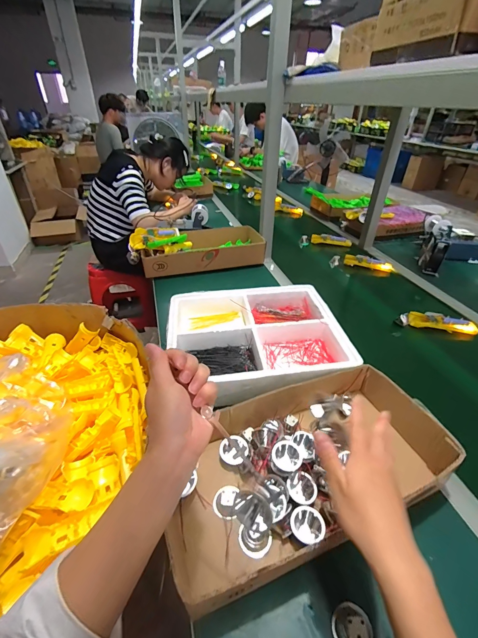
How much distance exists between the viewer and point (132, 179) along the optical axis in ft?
4.290

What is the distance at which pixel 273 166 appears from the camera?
0.912 metres

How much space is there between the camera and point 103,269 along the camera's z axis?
154.7cm

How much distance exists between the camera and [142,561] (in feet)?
0.924

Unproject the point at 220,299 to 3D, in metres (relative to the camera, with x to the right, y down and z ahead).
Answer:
(-0.049, -0.052, 0.790)

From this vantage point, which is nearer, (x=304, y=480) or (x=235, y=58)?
(x=304, y=480)

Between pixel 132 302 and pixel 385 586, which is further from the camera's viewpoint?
pixel 132 302

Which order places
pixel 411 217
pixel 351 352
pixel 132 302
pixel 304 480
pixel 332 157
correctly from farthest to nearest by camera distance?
pixel 332 157 → pixel 132 302 → pixel 411 217 → pixel 351 352 → pixel 304 480

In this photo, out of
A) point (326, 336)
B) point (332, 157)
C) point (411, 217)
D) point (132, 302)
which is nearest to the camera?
point (326, 336)

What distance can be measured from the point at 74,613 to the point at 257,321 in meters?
0.578

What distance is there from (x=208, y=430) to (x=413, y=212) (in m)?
1.483

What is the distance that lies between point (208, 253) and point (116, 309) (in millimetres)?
1266

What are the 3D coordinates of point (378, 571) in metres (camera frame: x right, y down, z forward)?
(0.118, 0.213, 0.253)

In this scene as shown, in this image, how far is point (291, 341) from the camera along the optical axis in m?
0.713

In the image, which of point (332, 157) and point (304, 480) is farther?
point (332, 157)

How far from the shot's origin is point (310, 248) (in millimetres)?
1274

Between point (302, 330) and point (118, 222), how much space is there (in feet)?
3.703

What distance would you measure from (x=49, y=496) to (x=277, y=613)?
38.3 centimetres

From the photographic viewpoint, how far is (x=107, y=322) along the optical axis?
0.788 m

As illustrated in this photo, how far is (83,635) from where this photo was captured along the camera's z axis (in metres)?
0.254

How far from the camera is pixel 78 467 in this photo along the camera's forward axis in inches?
21.05

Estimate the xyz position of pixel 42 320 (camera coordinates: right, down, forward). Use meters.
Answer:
(-0.537, 0.004, 0.819)

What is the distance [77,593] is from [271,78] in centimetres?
105.8
